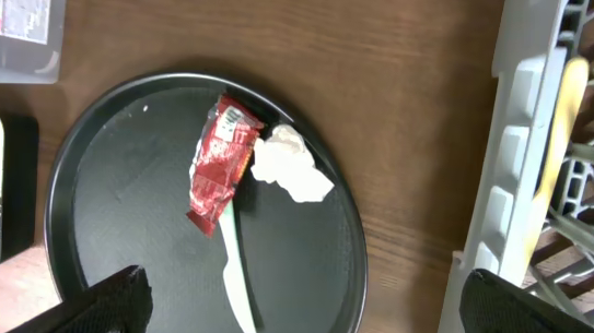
Image-space vertical direction needed to move the shallow black tray at (118, 224) onto the red wrapper: up or down?
Options: up | down
Answer: up
Moving the shallow black tray at (118, 224) horizontally to reach the red wrapper: right or left?
Options: left | right
Answer: right
